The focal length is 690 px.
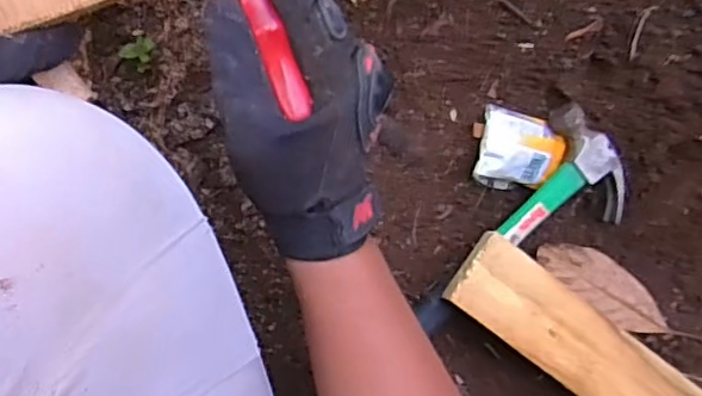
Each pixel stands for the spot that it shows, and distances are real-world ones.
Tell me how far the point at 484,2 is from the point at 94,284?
394 mm

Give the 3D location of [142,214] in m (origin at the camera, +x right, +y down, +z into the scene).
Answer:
(-0.090, 0.007, 0.290)

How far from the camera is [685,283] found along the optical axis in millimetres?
584

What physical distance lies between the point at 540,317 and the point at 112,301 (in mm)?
354

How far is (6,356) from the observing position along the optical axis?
257mm

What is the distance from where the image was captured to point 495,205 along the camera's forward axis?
57.4 centimetres

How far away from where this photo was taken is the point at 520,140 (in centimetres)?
54.9

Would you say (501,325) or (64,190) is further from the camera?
(501,325)

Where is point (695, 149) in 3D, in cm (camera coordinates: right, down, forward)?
(27.0, -3.7, 58.4)

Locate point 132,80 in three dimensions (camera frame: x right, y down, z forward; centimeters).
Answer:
(-16.2, -8.6, 49.9)

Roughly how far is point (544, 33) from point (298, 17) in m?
0.287

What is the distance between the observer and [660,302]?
1.900 feet

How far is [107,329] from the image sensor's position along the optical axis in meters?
0.274

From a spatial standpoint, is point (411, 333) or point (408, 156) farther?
point (408, 156)

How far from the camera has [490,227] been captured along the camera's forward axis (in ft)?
1.867

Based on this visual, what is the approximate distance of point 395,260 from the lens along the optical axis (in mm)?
542

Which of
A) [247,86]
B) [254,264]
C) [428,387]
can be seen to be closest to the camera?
[247,86]

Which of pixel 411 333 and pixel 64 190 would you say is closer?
pixel 64 190

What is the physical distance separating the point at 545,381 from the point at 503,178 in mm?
165

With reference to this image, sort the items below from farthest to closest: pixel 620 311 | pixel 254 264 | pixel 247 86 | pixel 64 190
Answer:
pixel 620 311, pixel 254 264, pixel 247 86, pixel 64 190

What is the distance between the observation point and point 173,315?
11.63 inches

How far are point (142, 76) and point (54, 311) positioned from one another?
277mm

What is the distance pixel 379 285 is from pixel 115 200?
0.176 m
